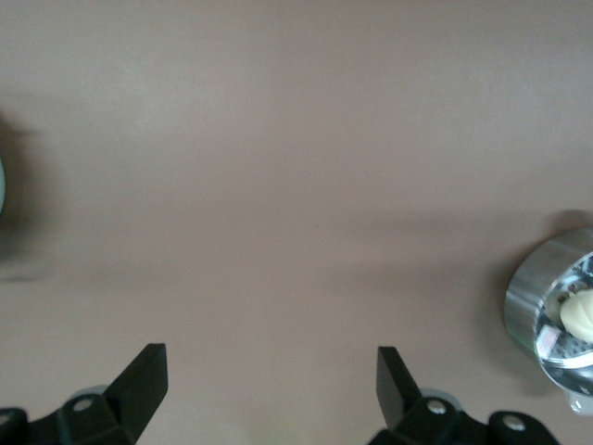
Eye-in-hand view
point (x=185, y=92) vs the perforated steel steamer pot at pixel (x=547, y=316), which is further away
The perforated steel steamer pot at pixel (x=547, y=316)
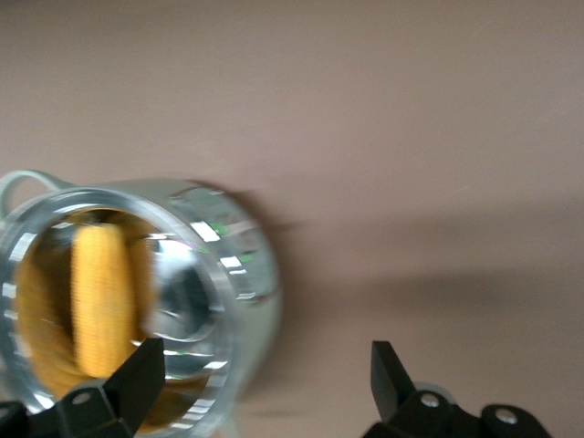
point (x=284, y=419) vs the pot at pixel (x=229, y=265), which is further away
Point (x=284, y=419)
